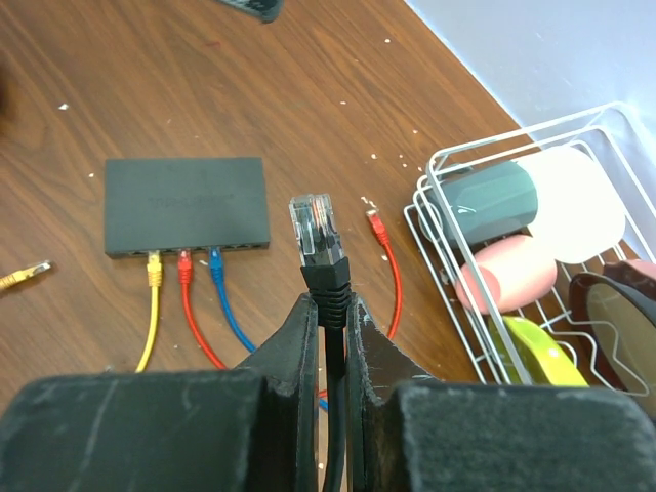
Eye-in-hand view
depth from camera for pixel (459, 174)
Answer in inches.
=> Approx. 17.5 inches.
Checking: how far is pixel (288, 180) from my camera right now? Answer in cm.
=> Approx. 47.6 centimetres.
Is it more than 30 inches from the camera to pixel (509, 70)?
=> No.
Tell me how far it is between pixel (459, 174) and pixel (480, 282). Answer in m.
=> Approx. 0.136 metres.
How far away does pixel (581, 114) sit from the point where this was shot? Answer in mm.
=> Approx. 490 millimetres.
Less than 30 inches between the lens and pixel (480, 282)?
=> Yes.
